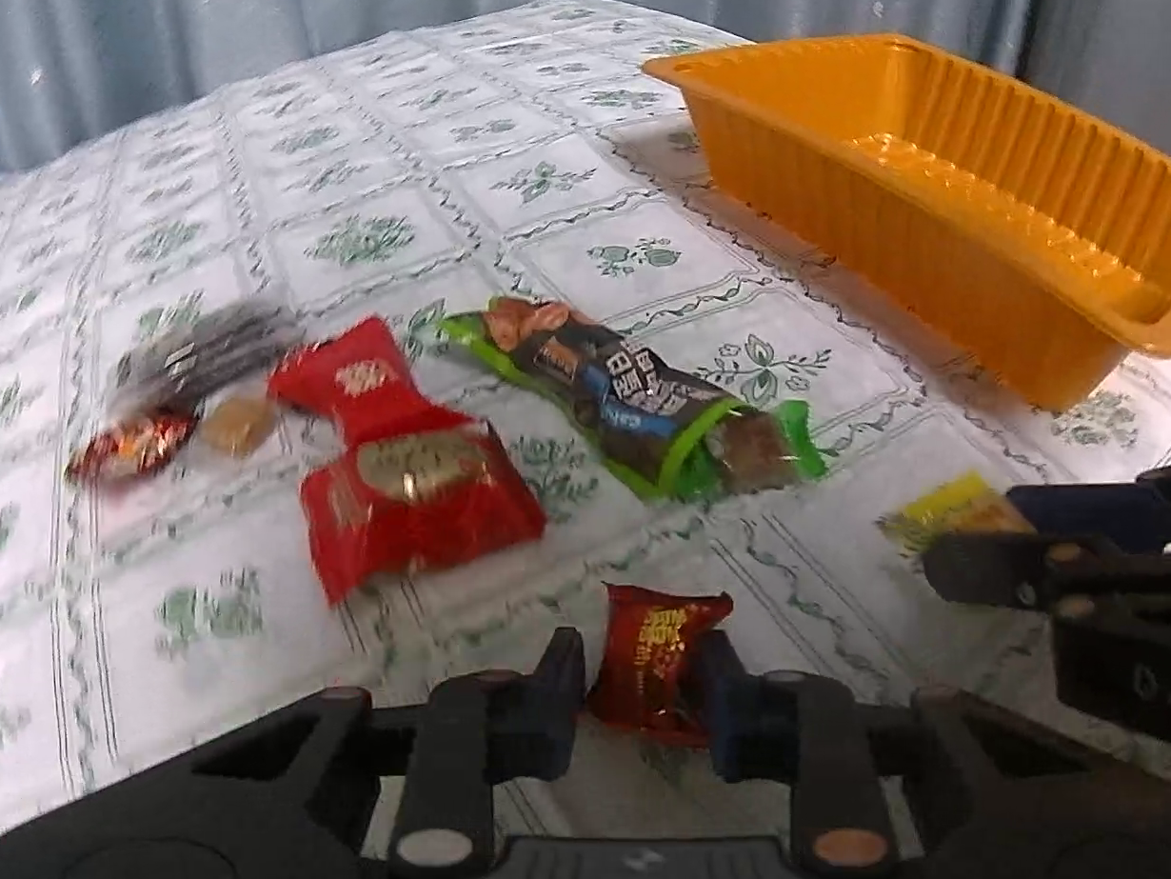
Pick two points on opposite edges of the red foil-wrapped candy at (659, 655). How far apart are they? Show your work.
Actual size ≈ 3.0 cm
Opposite edges: (646, 734), (670, 594)
Size in pixels = sqrt((670 - 646)^2 + (734 - 594)^2) = 142 px
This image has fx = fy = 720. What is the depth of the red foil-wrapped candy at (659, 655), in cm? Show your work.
Distance = focal length * actual size / size in pixels = 720 * 3.0 / 142 = 15.2 cm
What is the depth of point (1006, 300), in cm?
21.7
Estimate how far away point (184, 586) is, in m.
0.18
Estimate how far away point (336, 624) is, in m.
0.18
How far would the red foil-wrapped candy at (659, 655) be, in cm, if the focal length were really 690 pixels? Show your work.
Distance = focal length * actual size / size in pixels = 690 * 3.0 / 142 = 14.6 cm
